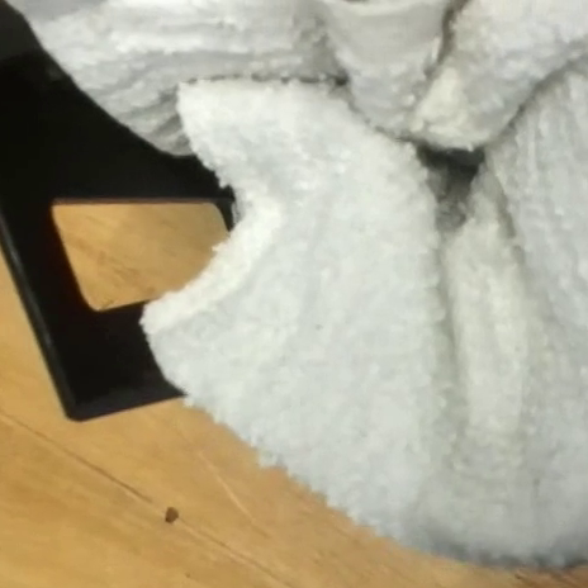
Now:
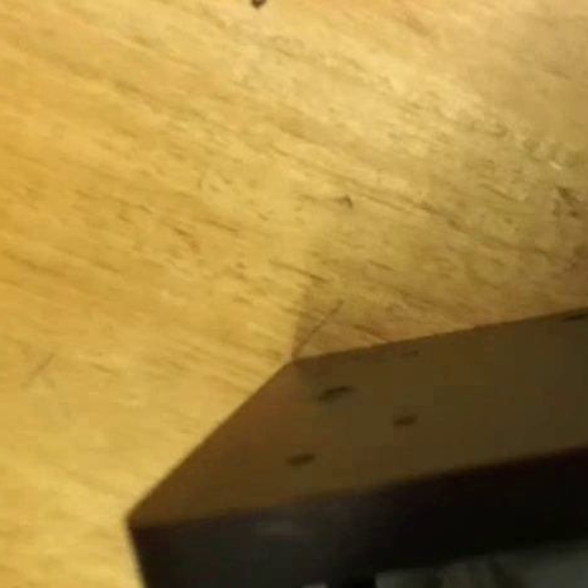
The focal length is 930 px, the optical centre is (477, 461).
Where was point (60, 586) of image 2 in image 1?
hidden
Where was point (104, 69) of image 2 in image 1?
out of view
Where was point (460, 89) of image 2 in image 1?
out of view
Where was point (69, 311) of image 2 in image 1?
out of view
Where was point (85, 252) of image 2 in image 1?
out of view
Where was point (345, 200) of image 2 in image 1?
out of view
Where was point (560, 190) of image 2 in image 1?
out of view
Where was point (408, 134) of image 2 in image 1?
out of view
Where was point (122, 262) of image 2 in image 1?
out of view
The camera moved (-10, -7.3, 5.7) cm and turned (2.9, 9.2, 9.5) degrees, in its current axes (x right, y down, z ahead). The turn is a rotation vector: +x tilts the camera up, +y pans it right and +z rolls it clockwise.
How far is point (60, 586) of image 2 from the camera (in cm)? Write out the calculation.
Same point in image 1: hidden, so can't triangulate
Estimated depth ≈ 23.4 cm
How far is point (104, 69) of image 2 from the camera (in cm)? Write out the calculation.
Same point in image 1: out of view, so can't triangulate
Estimated depth ≈ 20.7 cm
